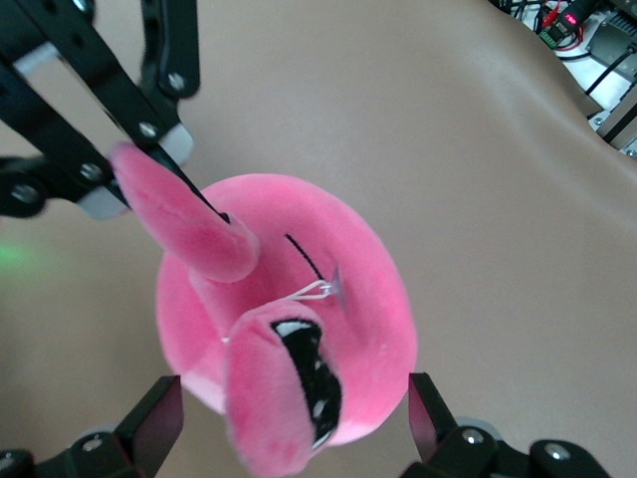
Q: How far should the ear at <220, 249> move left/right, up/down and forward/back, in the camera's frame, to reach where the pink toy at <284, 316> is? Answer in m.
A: right by 0.030 / down by 0.028 / back by 0.012
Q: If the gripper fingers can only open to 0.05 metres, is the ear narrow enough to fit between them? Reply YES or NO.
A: YES
